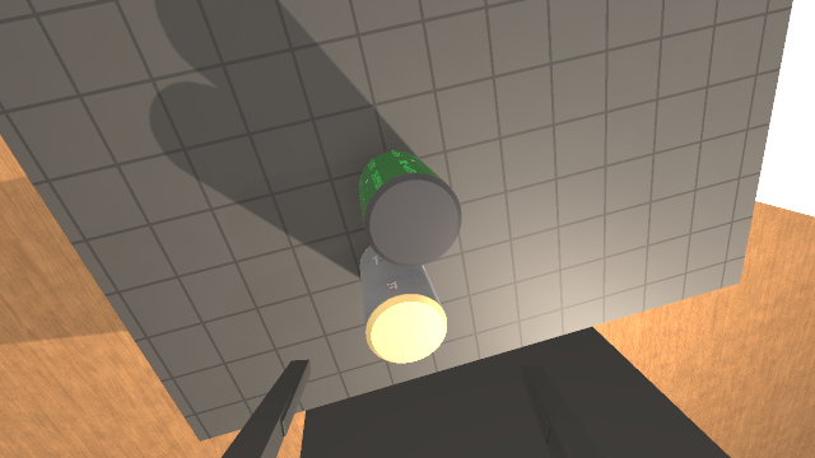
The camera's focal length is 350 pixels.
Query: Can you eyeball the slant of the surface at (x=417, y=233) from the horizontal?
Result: roughly 0°
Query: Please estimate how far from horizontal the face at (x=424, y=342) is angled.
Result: roughly 0°
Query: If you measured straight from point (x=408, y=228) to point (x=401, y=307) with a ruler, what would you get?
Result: roughly 61 millimeters
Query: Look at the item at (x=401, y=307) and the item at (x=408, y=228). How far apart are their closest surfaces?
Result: roughly 17 millimeters
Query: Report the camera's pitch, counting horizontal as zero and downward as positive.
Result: roughly 67°
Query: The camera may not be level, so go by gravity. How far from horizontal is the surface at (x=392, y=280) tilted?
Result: roughly 90°
